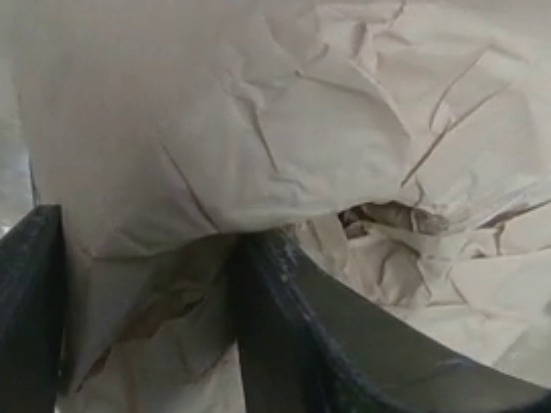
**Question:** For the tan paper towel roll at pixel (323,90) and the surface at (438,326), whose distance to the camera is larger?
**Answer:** surface at (438,326)

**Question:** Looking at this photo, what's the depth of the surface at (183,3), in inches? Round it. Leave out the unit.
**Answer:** 5

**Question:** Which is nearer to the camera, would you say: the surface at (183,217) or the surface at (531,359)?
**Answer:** surface at (183,217)

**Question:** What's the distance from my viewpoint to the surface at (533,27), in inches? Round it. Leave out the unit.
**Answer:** 5

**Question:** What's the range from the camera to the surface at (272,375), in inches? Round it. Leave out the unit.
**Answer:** 4

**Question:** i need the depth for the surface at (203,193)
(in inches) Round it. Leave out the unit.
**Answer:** 4

